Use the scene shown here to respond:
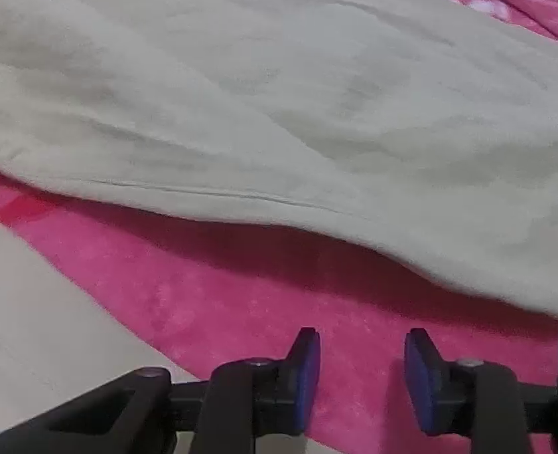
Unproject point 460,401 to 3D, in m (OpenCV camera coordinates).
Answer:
(0.035, 0.035, 0.089)

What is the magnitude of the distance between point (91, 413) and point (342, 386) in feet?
0.326

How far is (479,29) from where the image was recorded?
0.764 feet

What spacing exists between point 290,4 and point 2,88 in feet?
0.476

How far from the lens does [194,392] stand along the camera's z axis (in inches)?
3.70

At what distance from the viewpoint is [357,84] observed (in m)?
0.209

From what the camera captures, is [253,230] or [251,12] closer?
[253,230]

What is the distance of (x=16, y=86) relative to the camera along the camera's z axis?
190 mm

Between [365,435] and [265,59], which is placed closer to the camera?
[365,435]

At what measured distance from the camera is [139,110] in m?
0.171

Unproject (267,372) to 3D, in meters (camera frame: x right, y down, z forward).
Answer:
(-0.003, 0.030, 0.099)

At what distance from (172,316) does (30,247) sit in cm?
6.1

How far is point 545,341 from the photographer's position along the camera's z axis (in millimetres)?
172

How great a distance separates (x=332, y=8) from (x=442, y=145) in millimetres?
94

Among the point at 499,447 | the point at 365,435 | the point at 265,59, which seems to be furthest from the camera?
the point at 265,59

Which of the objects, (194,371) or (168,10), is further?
(168,10)

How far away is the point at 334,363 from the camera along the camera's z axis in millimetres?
164

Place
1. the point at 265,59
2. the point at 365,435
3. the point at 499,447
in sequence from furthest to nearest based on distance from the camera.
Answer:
the point at 265,59, the point at 365,435, the point at 499,447

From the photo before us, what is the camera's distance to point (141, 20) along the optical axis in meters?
0.221

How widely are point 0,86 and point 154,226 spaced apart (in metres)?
0.102

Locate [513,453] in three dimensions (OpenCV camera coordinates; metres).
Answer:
(0.033, 0.034, 0.061)

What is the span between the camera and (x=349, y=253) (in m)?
0.181

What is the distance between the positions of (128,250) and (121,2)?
0.134 metres
